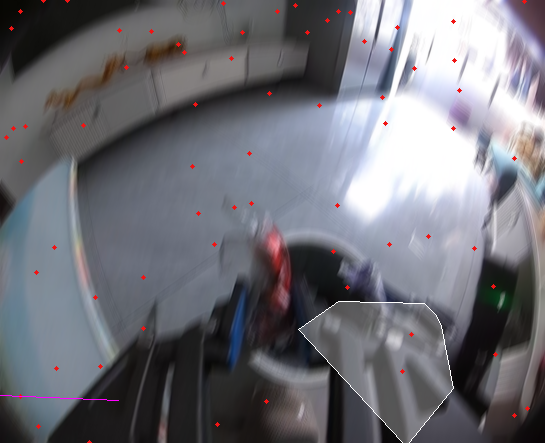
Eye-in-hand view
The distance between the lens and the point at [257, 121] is 1.060 meters.
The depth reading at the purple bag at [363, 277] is 0.192 meters.
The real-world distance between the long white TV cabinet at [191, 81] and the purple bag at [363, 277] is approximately 1.251 meters.
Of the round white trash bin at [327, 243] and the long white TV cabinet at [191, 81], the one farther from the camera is the long white TV cabinet.
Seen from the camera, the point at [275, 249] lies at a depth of 0.122 meters.
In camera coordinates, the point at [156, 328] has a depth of 0.471 meters.
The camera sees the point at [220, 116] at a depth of 1.080 meters.
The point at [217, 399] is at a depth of 0.398 meters.
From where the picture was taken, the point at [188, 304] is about 0.535 meters away.
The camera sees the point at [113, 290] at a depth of 0.521 meters.
